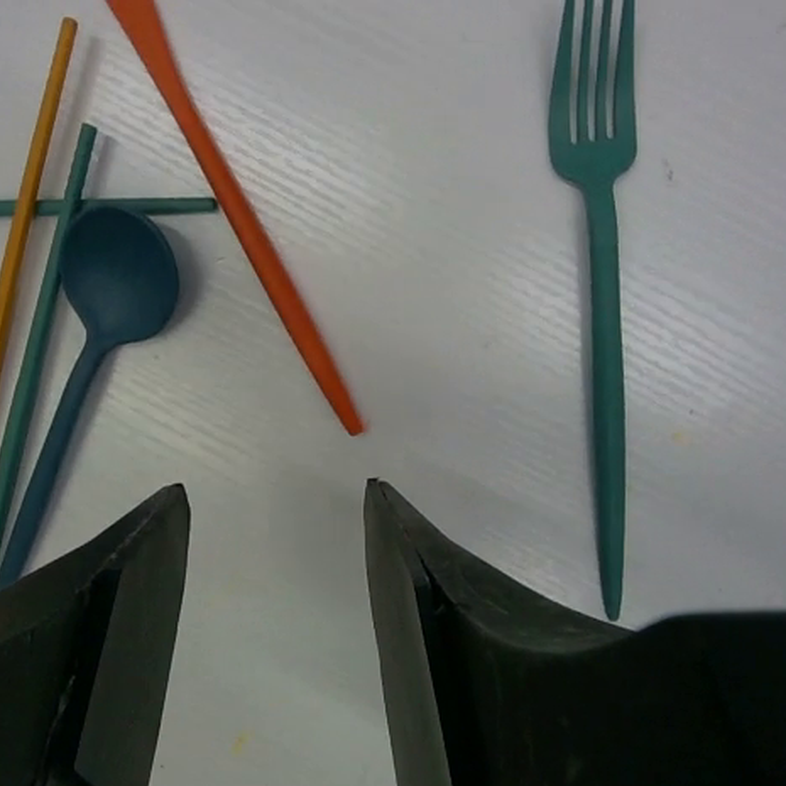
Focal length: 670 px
Find the left/right offset of the orange spoon at (144, 34) relative to the tips of the gripper.
Answer:
Left: 4.1 centimetres.
What is the projected distance from the fingertips to the teal fork along the approach direction?
Answer:
~9.0 centimetres.
Is the teal fork positioned to the left or right of the gripper in this frame?
Answer:
Right.
Estimate the distance from the fingertips to the dark blue spoon at (117, 262).
Answer:
~9.9 centimetres.
Looking down the gripper's axis, how far ahead of the tips is the orange spoon at (144, 34)?
Answer:
~13.4 centimetres.
